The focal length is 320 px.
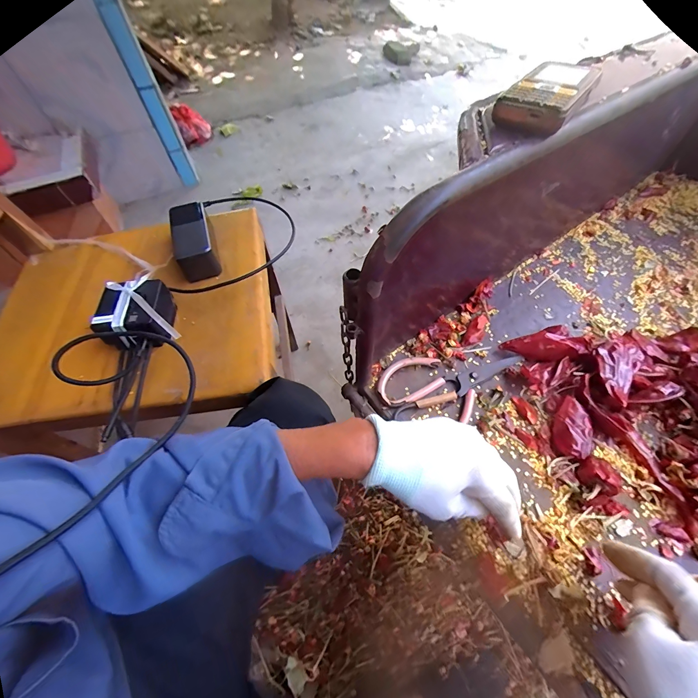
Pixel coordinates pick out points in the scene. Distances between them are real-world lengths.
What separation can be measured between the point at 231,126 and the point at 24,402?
5.670 feet

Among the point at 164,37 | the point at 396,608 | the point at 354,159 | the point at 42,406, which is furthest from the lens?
the point at 164,37

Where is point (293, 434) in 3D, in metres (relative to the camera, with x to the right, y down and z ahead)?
(-0.050, 0.077, 0.289)

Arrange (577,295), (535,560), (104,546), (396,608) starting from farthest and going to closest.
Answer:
(396,608) → (577,295) → (535,560) → (104,546)

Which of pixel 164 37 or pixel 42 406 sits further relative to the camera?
pixel 164 37

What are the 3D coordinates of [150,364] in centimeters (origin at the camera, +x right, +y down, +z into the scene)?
(-26.4, 2.1, 42.8)

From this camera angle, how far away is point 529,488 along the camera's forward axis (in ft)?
1.09

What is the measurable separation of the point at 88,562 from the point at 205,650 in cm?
19.9

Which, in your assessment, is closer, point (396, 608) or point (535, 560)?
point (535, 560)

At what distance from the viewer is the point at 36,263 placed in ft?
1.80

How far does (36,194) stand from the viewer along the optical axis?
0.94 meters

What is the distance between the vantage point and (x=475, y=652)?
0.54 m

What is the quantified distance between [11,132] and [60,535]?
1506 mm

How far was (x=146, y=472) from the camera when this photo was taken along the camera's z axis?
273 millimetres

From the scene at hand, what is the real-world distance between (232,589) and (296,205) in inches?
49.09

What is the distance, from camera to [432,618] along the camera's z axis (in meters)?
0.53

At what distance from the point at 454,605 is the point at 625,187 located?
0.81 meters

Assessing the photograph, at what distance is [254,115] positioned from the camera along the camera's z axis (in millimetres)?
1642

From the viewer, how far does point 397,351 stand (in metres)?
0.43

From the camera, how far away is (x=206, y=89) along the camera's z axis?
1.81 metres

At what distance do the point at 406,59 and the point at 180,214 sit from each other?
2146 millimetres

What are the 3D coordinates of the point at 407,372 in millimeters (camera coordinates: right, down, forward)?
(75, 31, 412)

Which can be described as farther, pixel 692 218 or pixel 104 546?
pixel 692 218
